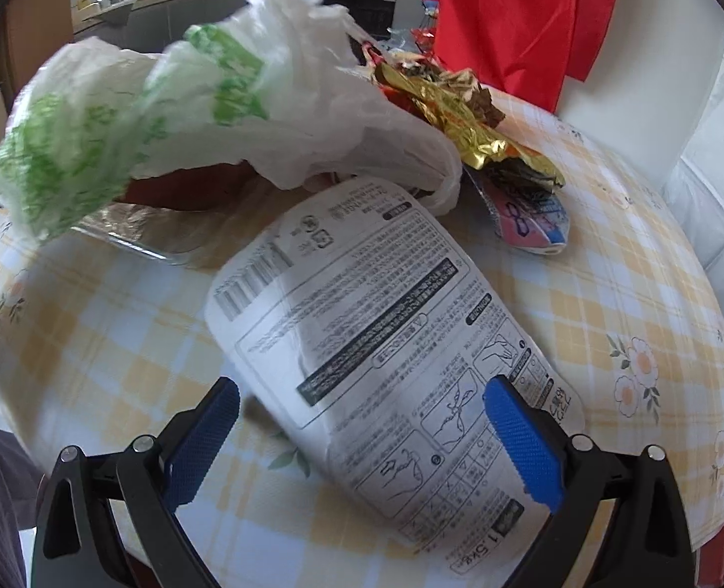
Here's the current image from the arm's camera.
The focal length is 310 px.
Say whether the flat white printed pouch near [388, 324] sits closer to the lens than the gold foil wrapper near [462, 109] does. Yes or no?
yes
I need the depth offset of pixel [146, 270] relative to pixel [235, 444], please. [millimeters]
Close to 42 millimeters.
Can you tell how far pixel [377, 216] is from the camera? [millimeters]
I'd say 129 millimeters.
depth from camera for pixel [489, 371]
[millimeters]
Depth: 123 millimeters.
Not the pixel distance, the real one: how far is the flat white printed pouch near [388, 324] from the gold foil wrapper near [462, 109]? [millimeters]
I get 195 millimeters.
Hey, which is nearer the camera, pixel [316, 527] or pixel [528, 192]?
The closer one is pixel [316, 527].
